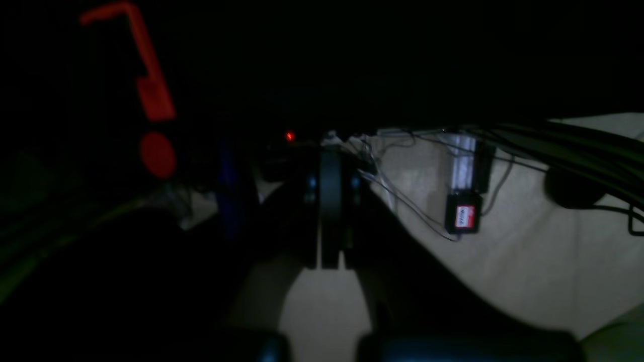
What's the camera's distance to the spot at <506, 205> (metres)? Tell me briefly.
Depth: 0.968 meters.

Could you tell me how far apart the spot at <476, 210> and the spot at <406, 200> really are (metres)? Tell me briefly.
About 0.222 meters.

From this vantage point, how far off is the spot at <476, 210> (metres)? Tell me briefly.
Estimated at 0.888 meters.

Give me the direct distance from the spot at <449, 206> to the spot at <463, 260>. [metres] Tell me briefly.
Around 0.277 meters.

